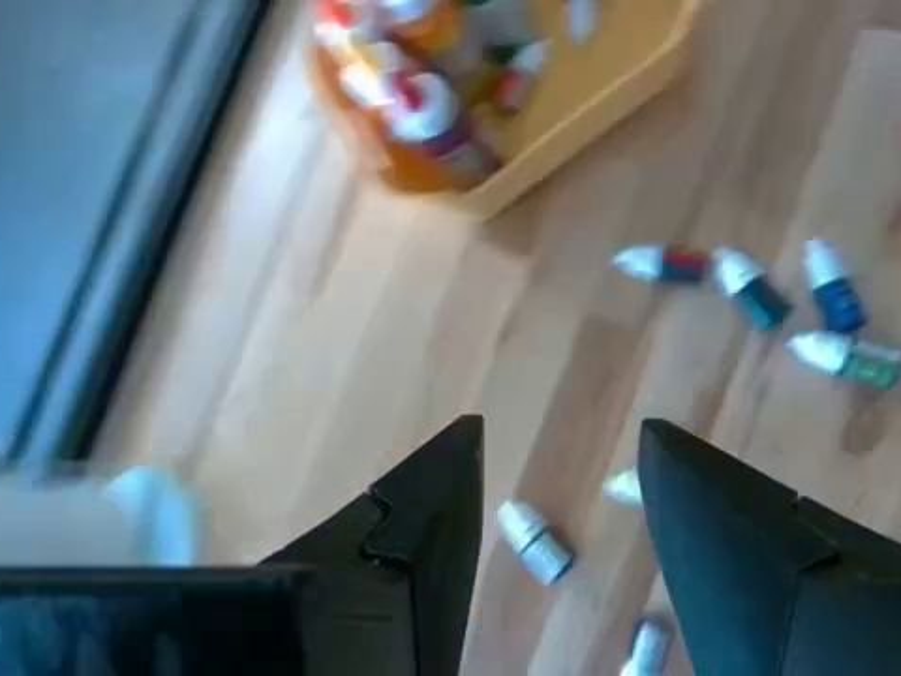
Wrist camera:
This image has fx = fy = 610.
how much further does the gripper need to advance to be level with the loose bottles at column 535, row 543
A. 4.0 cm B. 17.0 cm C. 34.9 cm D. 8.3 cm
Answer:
B. 17.0 cm
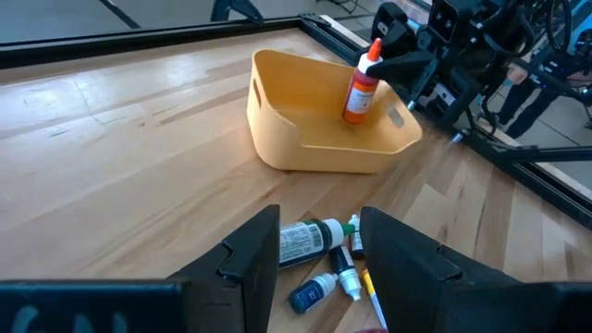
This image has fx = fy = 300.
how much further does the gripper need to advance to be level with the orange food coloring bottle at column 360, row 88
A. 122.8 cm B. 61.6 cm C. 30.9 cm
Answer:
C. 30.9 cm
